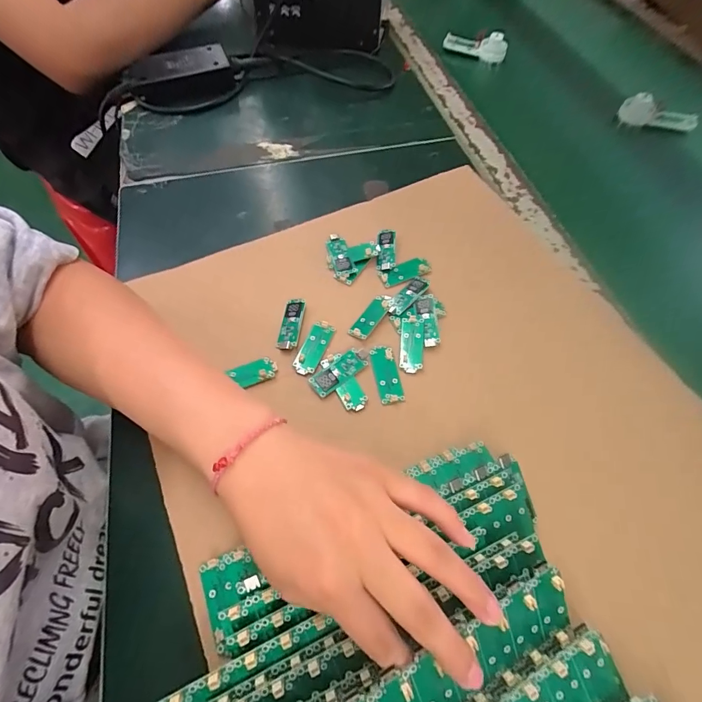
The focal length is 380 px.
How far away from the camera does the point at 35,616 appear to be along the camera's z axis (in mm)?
211

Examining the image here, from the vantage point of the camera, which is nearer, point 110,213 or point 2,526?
point 2,526

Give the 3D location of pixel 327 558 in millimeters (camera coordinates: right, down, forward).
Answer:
(-10, 91, 168)

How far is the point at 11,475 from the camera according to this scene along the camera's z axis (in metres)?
0.180

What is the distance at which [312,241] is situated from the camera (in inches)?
14.81

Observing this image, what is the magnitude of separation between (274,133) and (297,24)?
8.14 inches

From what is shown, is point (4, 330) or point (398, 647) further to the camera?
point (4, 330)

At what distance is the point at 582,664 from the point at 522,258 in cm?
33.3

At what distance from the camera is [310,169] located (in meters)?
0.455

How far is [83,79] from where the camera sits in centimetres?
50.9

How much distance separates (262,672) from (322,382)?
0.576ft

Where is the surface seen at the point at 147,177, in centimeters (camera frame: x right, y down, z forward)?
(-22.4, -19.1, 42.3)

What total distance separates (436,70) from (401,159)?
16.6 cm

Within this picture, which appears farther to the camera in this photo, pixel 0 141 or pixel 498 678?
pixel 0 141

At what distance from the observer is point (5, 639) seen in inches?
6.39

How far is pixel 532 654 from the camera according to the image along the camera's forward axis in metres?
0.209

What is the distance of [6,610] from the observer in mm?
165

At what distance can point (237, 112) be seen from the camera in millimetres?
488

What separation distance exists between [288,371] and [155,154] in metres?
0.321

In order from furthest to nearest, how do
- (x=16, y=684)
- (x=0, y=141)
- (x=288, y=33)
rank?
(x=0, y=141), (x=288, y=33), (x=16, y=684)

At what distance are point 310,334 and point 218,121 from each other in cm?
34.1

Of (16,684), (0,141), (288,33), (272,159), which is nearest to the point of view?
(16,684)

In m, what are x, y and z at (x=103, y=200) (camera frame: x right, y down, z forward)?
(-0.467, -0.283, 0.723)
